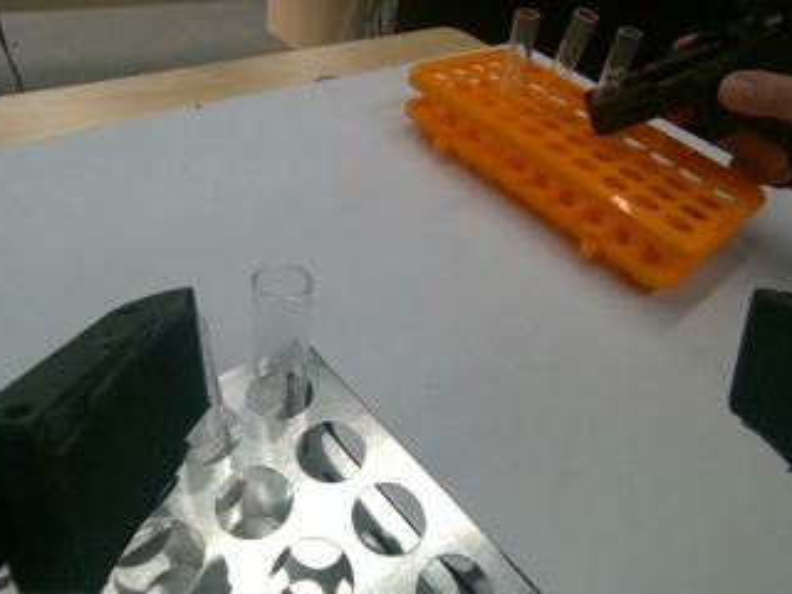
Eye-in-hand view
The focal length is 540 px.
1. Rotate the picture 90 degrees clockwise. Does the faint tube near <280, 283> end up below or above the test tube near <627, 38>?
above
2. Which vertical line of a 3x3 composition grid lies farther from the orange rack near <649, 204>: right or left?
left
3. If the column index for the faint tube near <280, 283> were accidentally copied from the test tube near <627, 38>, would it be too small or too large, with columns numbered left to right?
too large
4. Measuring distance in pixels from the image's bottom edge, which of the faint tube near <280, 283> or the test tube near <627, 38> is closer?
the faint tube
